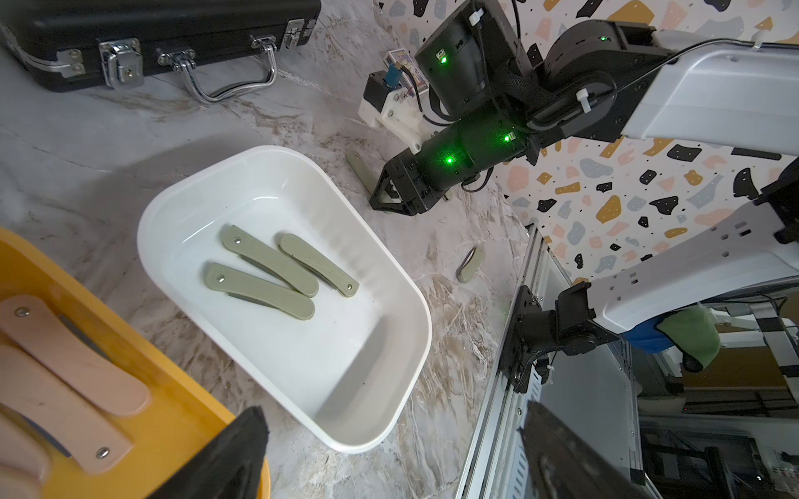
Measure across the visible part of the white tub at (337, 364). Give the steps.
Real span ≈ 24.2 cm
Edge pixels: (189, 177), (408, 396)
Span in the image = sqrt((408 - 189)^2 + (396 - 177)^2) = 310 px
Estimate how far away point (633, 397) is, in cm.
81.3
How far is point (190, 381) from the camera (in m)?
0.168
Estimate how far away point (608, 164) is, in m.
0.582
